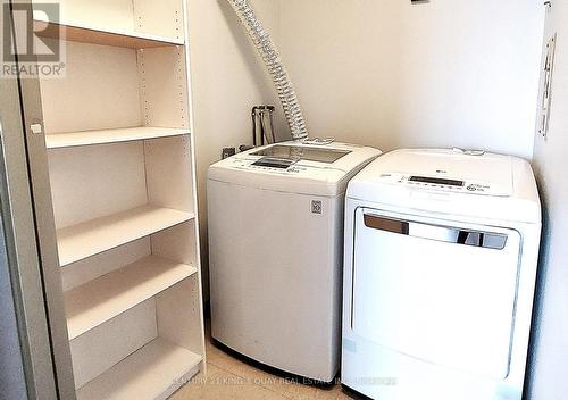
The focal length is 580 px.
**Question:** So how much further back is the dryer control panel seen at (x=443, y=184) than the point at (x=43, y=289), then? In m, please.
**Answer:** 0.4 m.

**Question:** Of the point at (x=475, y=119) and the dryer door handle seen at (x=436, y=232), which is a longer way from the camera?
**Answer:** The point at (x=475, y=119).

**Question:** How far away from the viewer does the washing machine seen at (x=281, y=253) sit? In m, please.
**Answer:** 2.5 m.

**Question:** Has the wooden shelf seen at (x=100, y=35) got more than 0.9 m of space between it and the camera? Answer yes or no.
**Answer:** Yes.

